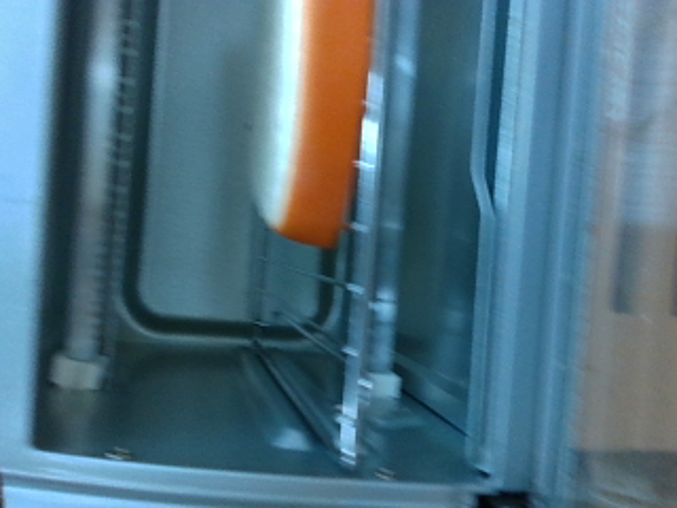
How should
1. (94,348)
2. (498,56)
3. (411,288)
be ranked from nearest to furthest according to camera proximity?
(498,56)
(94,348)
(411,288)

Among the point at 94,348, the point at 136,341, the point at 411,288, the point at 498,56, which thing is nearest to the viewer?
the point at 498,56

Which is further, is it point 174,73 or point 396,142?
point 174,73

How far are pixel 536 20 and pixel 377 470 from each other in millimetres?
148

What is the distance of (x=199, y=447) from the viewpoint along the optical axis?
20.6 centimetres

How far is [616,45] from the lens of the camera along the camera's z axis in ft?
0.635

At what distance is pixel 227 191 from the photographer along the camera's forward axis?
0.397 meters

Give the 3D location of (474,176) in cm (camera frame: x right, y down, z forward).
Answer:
(4.1, -2.5, 21.1)

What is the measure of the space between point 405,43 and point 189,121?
14.9 centimetres

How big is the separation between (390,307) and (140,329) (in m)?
0.160

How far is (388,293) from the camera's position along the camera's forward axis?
312 millimetres

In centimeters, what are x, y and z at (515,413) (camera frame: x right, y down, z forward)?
(5.1, 5.0, 20.2)

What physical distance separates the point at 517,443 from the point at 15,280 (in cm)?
15.7

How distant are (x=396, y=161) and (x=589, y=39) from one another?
0.132 metres

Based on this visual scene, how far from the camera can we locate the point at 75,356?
260 mm

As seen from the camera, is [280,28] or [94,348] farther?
[94,348]

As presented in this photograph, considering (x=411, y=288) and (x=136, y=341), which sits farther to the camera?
(x=136, y=341)

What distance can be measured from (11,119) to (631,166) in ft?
0.604

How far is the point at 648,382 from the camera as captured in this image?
209mm

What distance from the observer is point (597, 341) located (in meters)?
0.203

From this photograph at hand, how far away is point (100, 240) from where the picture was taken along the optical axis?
25.7 cm

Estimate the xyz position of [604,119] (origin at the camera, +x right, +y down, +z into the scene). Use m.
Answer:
(0.075, -0.040, 0.193)

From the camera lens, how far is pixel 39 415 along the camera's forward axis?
19.6 centimetres
